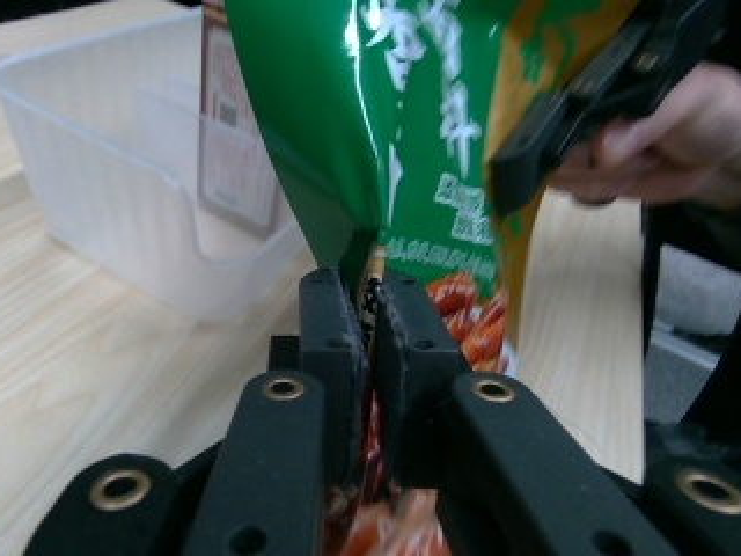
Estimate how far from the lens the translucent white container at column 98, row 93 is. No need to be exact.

about 0.28 metres

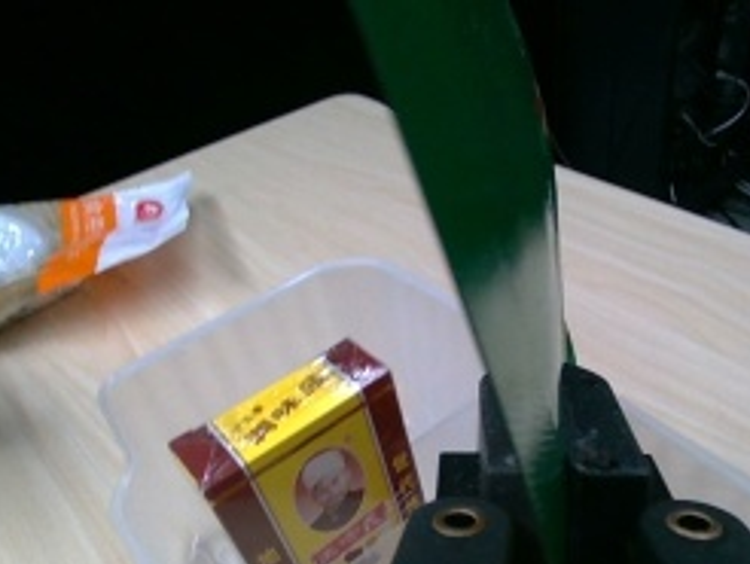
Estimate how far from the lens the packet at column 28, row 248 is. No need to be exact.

about 0.45 metres

